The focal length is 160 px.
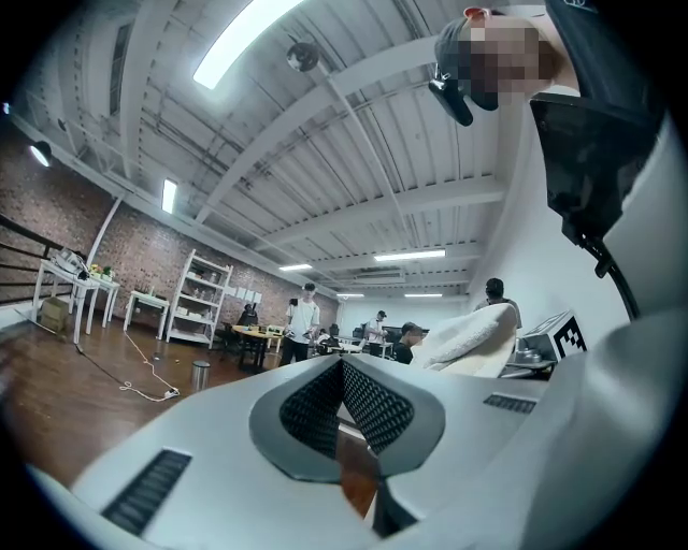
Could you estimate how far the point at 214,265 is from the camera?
3.161m

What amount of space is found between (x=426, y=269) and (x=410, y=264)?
63.4 centimetres

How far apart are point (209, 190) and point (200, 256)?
182.9 centimetres

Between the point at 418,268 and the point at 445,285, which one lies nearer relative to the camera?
the point at 418,268

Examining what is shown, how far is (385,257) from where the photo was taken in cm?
286.2

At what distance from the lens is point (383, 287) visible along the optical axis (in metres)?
6.112

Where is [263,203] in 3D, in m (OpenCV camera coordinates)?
(-1.492, -1.341, 2.792)

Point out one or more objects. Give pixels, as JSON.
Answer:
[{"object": "cloth", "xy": [470, 336]}]

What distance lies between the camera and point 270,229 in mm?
3710

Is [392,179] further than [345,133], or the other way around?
[392,179]

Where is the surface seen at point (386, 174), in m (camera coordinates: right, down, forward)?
(0.590, -1.316, 1.920)

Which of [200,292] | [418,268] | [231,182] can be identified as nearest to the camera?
[231,182]

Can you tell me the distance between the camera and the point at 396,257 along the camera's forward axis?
2771 mm

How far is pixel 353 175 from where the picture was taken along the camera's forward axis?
201.6cm

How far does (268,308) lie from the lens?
5.028 meters

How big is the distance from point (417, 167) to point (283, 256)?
4.456 meters

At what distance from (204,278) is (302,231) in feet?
8.945

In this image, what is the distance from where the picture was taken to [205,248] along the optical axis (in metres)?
3.499
